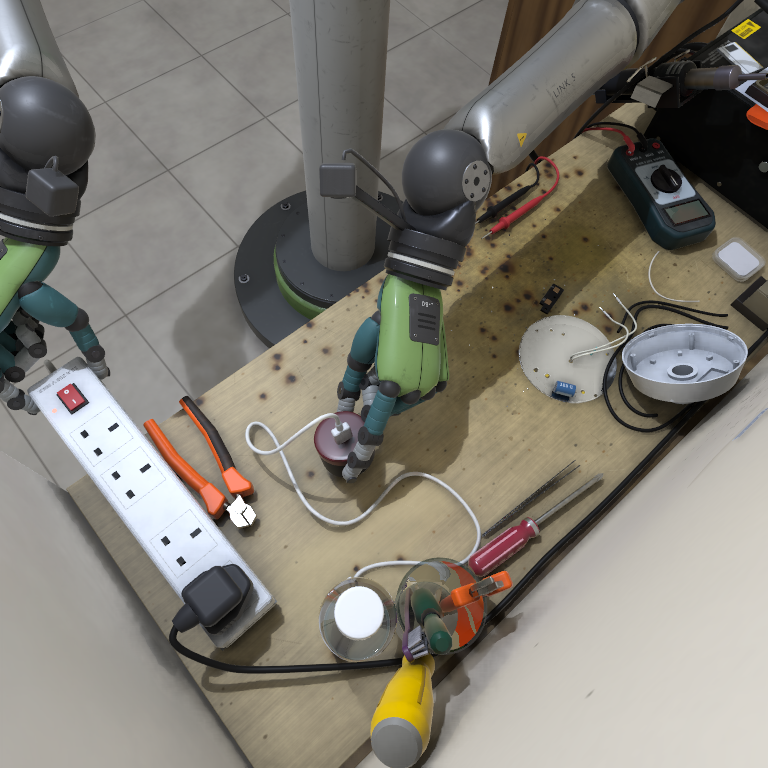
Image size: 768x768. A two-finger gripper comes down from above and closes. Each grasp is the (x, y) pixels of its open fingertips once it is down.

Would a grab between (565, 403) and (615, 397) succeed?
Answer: No

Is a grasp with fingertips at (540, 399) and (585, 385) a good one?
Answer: Yes

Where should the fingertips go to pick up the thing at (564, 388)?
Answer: [[560, 406], [564, 377]]

